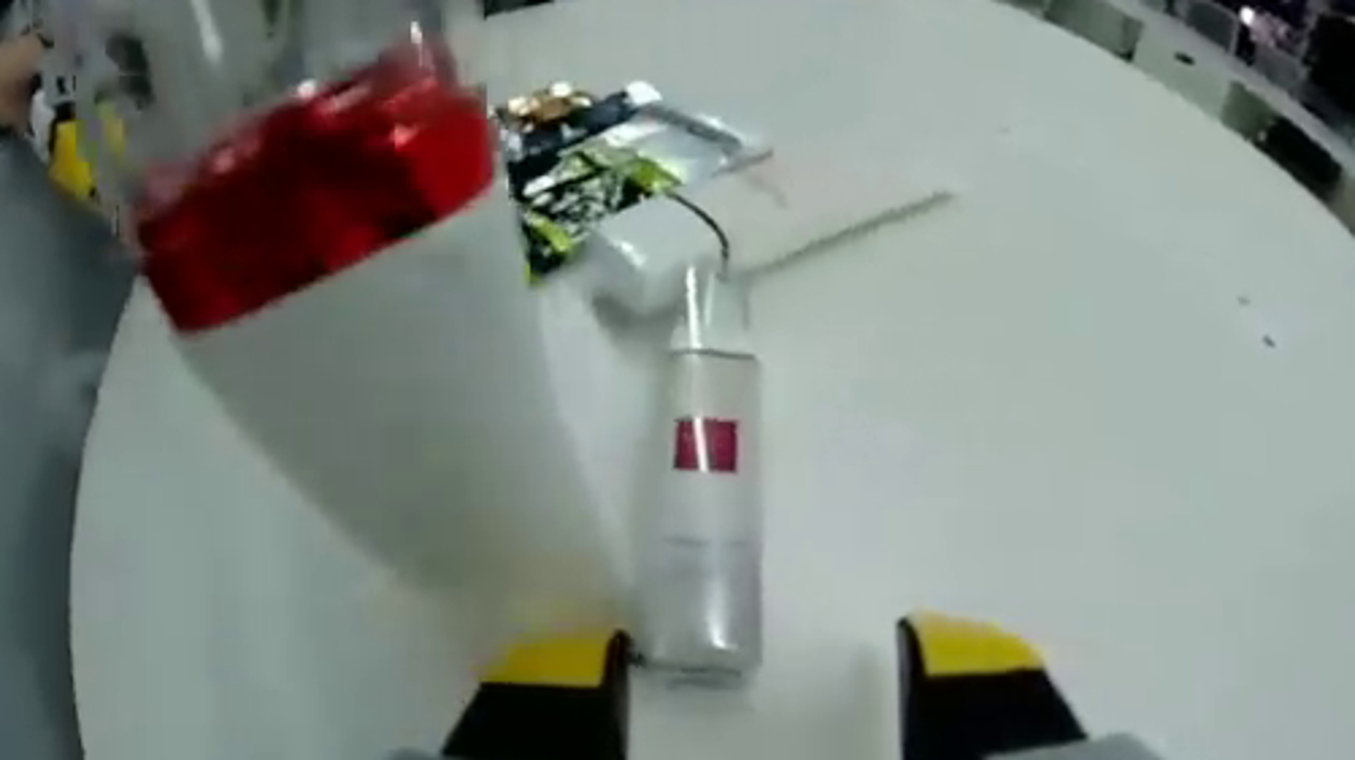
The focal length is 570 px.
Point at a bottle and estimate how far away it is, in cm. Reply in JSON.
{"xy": [699, 588], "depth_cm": 11.5}
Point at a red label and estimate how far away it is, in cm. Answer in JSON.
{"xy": [704, 444], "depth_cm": 13.3}
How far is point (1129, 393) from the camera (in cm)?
19.6
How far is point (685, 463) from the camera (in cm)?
13.0
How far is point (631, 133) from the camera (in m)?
0.280
